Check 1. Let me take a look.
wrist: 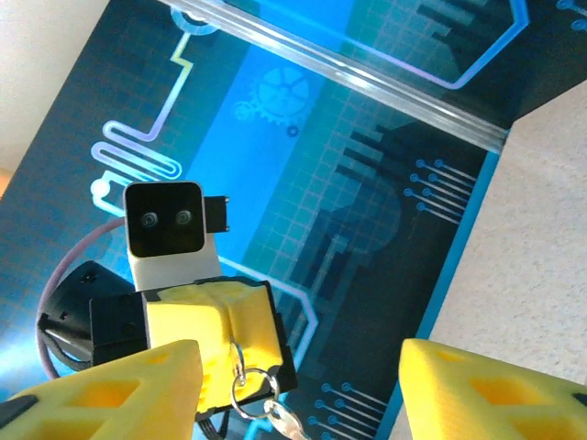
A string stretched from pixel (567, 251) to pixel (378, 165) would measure 0.431 m.
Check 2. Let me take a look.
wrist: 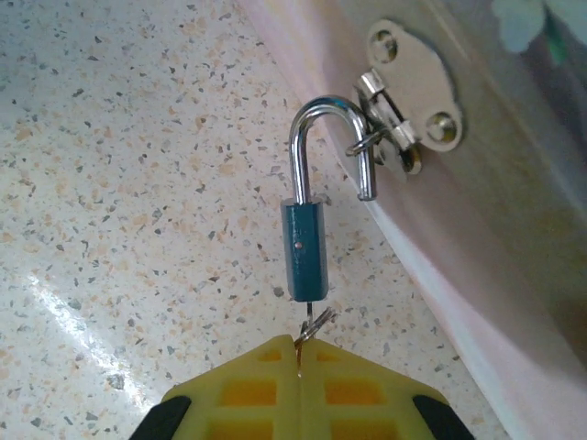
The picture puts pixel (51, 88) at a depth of 0.132 m.
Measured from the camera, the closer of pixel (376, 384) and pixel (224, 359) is pixel (376, 384).
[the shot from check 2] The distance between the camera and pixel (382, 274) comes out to 0.127 m.
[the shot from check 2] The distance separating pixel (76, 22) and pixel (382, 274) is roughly 0.149 m.
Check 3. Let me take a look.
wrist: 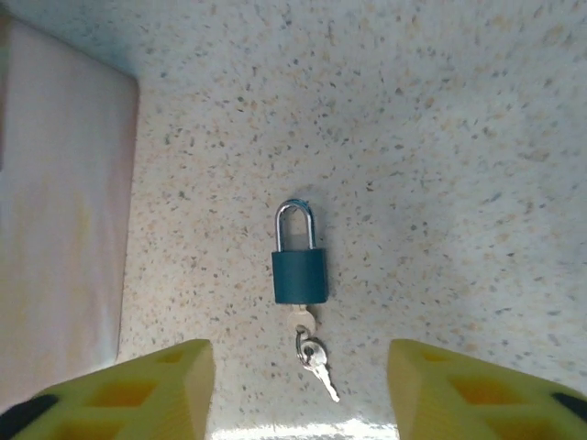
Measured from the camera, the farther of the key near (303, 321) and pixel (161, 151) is pixel (161, 151).
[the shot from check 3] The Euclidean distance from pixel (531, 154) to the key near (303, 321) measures 0.120 m.
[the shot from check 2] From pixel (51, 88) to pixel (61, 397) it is 0.110 m.
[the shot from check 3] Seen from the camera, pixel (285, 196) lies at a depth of 0.175 m.
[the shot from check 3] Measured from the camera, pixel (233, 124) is 0.184 m away.
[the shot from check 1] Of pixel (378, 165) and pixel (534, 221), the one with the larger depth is pixel (378, 165).
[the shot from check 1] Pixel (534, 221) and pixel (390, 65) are 0.433 m apart.
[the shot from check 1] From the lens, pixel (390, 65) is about 0.766 m away.
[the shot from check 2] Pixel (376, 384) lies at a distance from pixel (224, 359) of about 0.069 m.
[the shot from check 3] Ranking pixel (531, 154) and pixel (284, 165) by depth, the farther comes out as pixel (284, 165).
